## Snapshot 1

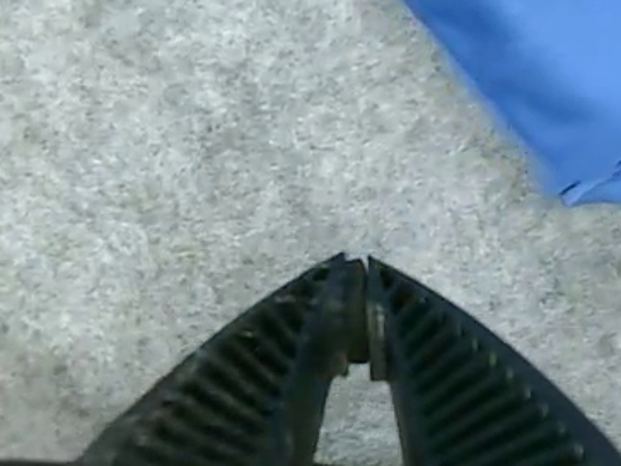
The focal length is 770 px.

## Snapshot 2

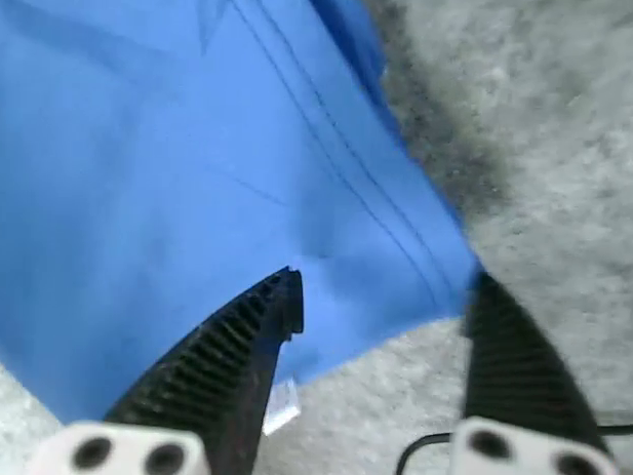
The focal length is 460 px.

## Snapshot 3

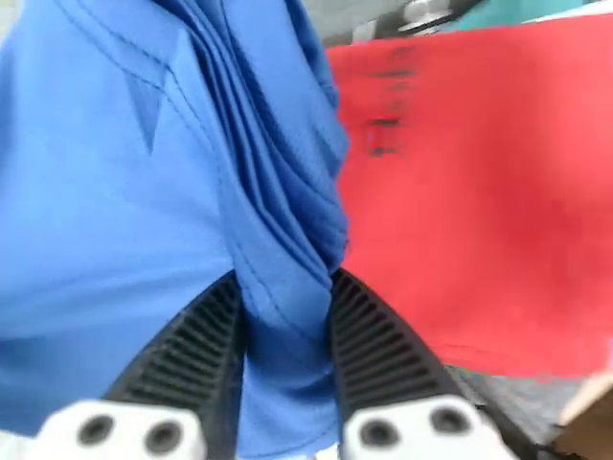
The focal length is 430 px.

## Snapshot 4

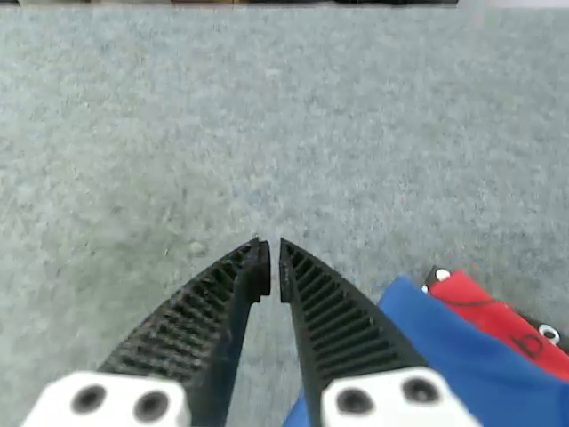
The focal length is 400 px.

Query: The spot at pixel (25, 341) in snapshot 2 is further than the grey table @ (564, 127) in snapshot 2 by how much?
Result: 0.066 m
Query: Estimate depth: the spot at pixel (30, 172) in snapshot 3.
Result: 0.166 m
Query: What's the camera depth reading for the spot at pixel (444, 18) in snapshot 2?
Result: 0.127 m
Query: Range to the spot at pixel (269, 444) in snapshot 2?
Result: 0.215 m
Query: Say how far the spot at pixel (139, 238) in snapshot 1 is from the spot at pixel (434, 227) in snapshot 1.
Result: 0.077 m
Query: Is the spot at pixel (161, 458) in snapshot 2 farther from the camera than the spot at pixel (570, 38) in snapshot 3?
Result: no
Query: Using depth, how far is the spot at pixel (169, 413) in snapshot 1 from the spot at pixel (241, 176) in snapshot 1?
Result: 0.103 m
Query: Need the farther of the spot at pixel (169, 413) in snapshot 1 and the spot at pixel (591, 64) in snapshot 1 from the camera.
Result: the spot at pixel (591, 64) in snapshot 1
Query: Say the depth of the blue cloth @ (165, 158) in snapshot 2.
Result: 0.153 m
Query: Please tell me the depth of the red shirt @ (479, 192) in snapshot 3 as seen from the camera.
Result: 0.196 m
